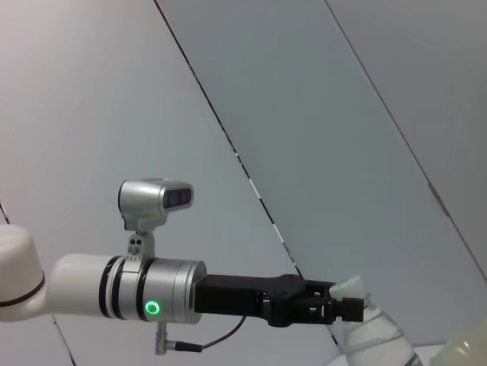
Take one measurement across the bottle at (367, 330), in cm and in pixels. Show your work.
Actual span: about 4.6 cm
Endpoints: (344, 346), (390, 317)
Apparent span = sqrt((390 - 344)^2 + (346 - 317)^2) = 54 px
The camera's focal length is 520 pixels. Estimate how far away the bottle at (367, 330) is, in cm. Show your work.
Distance from the camera = focal length * actual span / apparent span = 520 * 4.6 / 54 = 44.3 cm
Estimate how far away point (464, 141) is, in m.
0.596
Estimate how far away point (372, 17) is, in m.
0.634
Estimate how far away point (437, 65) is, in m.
0.587
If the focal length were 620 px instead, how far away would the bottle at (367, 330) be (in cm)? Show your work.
Distance from the camera = focal length * actual span / apparent span = 620 * 4.6 / 54 = 52.8 cm
